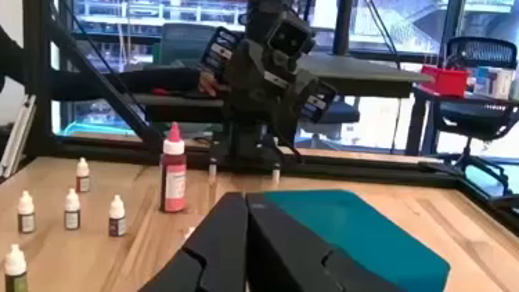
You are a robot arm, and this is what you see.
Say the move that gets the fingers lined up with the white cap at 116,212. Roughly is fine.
left by 12 centimeters / down by 21 centimeters
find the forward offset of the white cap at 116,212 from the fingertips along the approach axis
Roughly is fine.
36 centimeters
